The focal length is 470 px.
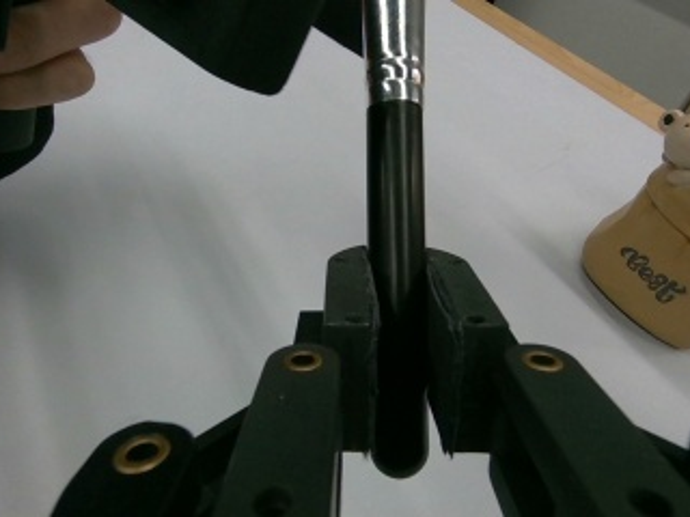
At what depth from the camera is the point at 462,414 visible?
0.070 meters

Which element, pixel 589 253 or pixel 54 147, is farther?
pixel 54 147

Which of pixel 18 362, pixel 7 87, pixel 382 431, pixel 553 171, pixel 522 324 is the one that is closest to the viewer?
pixel 382 431

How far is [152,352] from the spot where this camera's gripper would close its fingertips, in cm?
13.5

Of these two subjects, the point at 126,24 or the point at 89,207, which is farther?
the point at 126,24

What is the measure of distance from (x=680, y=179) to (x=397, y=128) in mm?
182

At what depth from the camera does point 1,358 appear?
0.633ft

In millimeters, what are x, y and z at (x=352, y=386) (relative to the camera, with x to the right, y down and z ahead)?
(1, 19, 70)

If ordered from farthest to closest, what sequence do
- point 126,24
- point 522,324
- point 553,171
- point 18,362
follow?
point 126,24 → point 553,171 → point 522,324 → point 18,362

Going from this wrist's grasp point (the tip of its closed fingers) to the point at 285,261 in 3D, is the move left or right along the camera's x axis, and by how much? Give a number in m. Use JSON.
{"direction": "left", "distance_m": 0.041}

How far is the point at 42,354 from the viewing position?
19.6 centimetres

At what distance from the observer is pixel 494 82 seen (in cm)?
40.8

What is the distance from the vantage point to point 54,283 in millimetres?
220

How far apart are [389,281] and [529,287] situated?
194 millimetres

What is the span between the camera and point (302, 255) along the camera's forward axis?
9.82 inches

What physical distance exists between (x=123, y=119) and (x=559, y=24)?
1.494 metres

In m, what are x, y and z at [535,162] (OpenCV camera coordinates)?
(0.137, -0.069, 0.333)

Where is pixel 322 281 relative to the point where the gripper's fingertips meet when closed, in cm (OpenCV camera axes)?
(-2.2, 0.5, 12.8)

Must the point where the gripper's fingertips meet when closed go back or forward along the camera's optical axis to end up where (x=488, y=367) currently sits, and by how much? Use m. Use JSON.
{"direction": "back", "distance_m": 0.043}

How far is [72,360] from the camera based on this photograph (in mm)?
196

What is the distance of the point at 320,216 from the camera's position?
0.889 ft

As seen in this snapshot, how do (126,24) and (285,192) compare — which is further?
(126,24)

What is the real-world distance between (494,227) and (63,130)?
274 millimetres

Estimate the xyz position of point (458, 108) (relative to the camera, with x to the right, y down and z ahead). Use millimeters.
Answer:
(90, -119, 371)

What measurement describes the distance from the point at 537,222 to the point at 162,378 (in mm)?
229

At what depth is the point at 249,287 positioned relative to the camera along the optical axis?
0.761 ft
